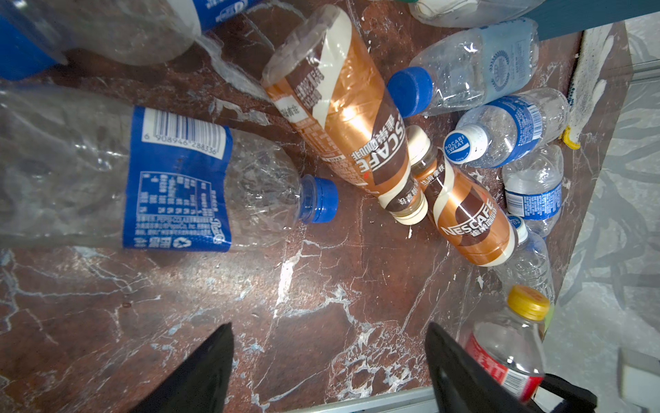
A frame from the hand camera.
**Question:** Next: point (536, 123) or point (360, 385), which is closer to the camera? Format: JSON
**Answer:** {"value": "point (536, 123)"}

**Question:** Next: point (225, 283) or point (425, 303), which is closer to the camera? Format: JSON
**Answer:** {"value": "point (225, 283)"}

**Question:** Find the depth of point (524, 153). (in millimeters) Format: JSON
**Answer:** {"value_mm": 229}

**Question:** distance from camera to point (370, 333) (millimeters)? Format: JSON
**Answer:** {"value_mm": 245}

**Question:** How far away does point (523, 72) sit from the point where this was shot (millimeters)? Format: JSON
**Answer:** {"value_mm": 207}

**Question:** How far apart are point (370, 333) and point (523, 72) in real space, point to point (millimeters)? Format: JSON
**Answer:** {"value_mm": 274}

